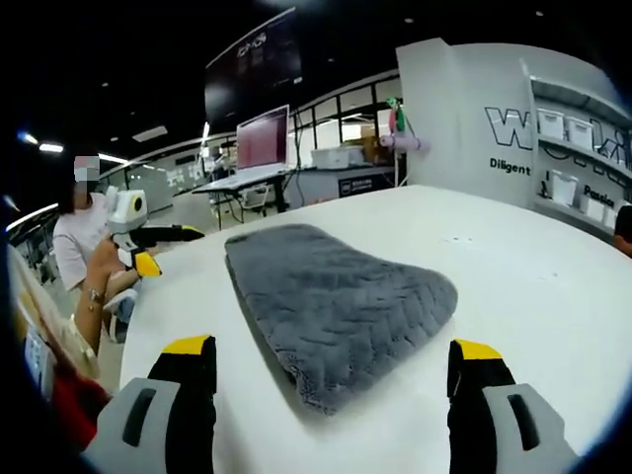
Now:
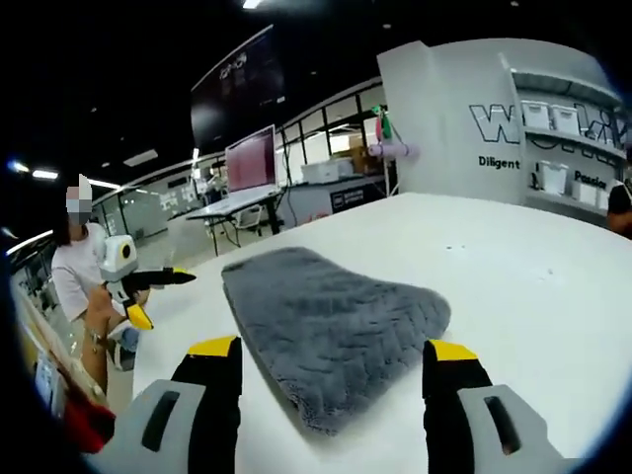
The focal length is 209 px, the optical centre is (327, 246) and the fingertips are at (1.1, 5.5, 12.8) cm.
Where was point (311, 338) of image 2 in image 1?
[315, 310]
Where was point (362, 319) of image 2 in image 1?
[369, 295]
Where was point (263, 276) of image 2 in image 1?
[267, 249]
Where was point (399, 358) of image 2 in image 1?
[405, 336]
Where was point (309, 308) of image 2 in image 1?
[313, 280]
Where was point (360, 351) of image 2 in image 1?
[366, 325]
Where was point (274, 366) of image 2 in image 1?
[272, 336]
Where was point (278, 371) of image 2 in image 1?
[277, 341]
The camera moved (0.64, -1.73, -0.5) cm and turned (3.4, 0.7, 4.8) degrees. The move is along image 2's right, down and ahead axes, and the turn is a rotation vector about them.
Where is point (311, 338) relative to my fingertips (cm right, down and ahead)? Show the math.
Same point in image 1: (315, 310)
Lens distortion: too large to triangulate
Depth ≈ 17.5 cm
Right of the camera ≈ -1.5 cm
Down from the camera ≈ 8.2 cm
Offset = (right, down, depth) - fingertips = (-1.5, 8.2, 17.5) - (1.1, 5.5, 12.8) = (-2.6, 2.7, 4.7) cm
Between the fingers? no
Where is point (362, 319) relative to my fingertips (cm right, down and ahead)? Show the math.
Same point in image 1: (369, 295)
Lens distortion: too large to triangulate
Depth ≈ 18.7 cm
Right of the camera ≈ 3.3 cm
Down from the camera ≈ 6.9 cm
Offset = (right, down, depth) - fingertips = (3.3, 6.9, 18.7) - (1.1, 5.5, 12.8) = (2.2, 1.4, 5.9) cm
Between the fingers? no
